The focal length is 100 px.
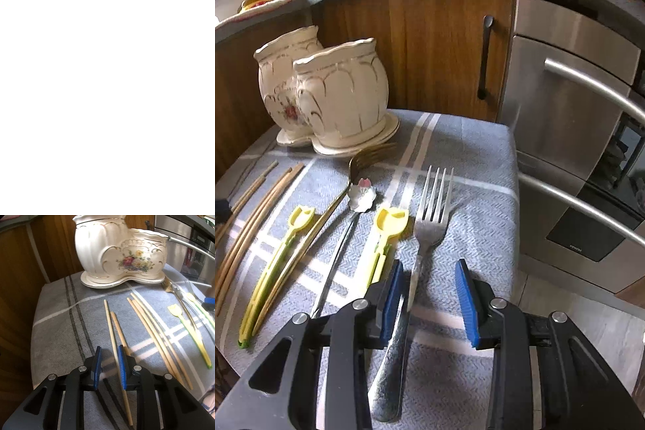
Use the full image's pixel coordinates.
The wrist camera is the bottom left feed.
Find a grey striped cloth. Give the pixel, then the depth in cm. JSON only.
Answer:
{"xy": [57, 321], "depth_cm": 16.4}

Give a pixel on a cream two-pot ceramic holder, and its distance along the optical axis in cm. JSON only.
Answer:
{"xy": [120, 256], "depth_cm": 13.5}

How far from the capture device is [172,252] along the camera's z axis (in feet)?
1.045

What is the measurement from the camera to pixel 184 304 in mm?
170

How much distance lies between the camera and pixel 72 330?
0.500ft

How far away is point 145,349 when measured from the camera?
128 mm

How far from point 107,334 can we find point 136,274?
0.131 meters

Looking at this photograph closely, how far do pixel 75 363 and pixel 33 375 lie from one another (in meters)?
0.079

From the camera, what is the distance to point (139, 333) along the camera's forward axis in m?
0.143

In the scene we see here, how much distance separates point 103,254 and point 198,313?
0.718 feet

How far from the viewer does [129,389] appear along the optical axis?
64mm

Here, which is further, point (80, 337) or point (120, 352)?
point (80, 337)

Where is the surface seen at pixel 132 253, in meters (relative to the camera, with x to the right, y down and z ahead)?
(0.041, -0.113, 0.137)

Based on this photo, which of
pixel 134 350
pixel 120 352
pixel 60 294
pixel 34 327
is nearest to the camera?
pixel 120 352

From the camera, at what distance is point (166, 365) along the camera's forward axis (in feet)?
0.359

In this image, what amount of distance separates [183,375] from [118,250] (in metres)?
0.204

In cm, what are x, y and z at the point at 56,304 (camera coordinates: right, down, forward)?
(-10.5, -3.8, 19.0)

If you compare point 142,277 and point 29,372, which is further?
point 142,277

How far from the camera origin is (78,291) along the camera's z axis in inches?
8.09
